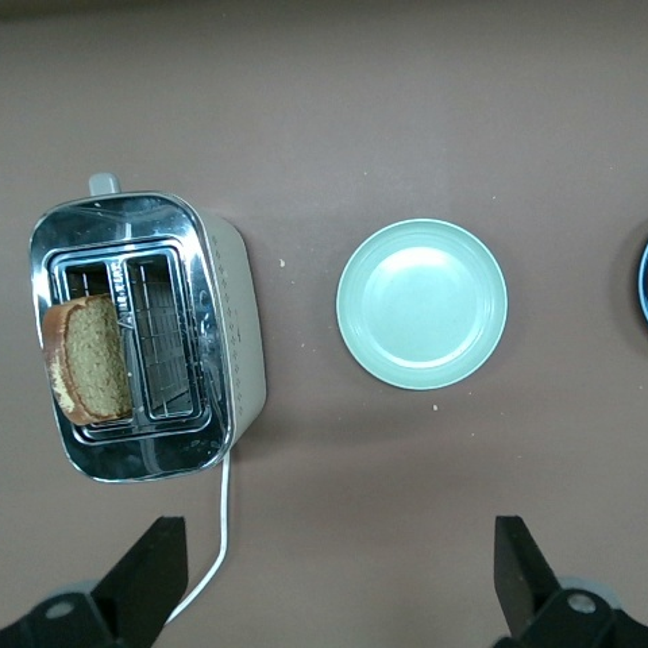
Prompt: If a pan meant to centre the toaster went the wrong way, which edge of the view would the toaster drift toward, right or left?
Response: left

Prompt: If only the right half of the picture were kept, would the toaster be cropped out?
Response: yes

